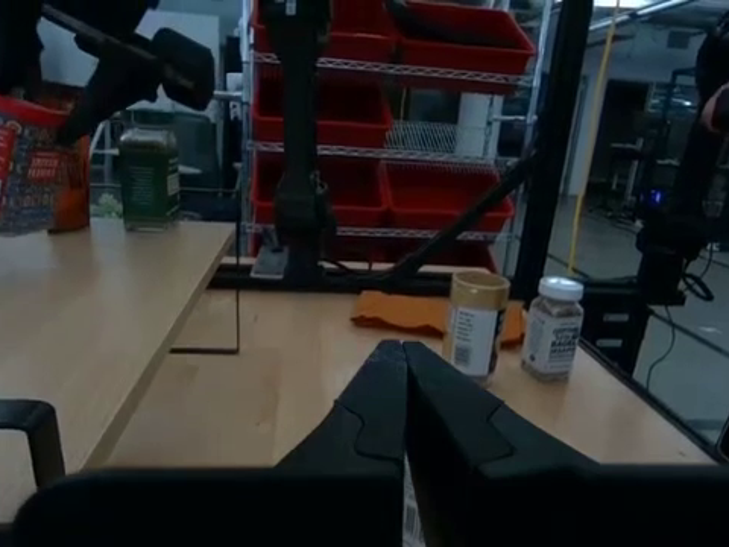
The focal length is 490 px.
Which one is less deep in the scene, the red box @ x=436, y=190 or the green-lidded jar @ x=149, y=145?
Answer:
the green-lidded jar
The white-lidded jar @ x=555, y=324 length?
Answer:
about 11.2 cm
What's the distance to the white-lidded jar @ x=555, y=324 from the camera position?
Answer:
about 52.5 cm
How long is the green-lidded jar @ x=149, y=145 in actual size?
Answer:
about 10.3 cm
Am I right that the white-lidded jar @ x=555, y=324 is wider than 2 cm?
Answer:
yes
